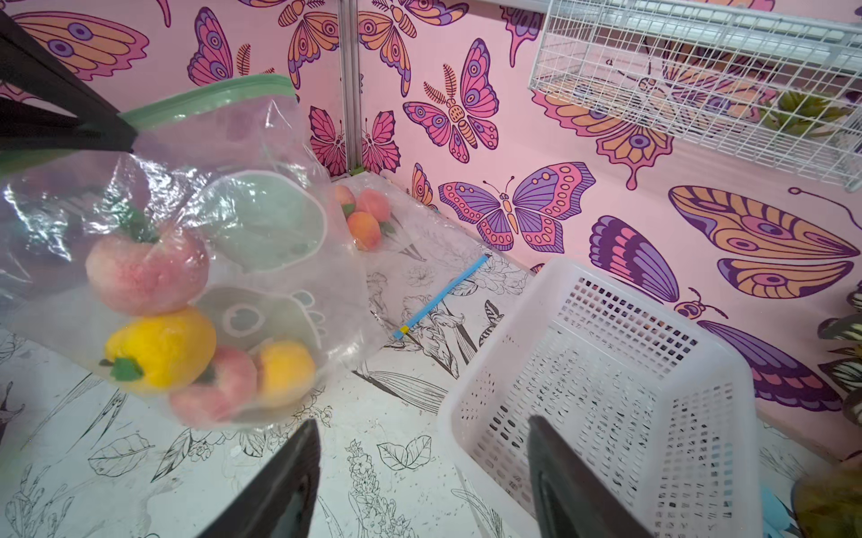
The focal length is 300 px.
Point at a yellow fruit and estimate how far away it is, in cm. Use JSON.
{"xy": [160, 352], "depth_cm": 23.9}
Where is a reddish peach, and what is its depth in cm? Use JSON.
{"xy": [148, 279], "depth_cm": 22.5}
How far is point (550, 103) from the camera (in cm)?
48.9
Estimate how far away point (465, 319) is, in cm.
51.5
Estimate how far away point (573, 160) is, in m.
0.50
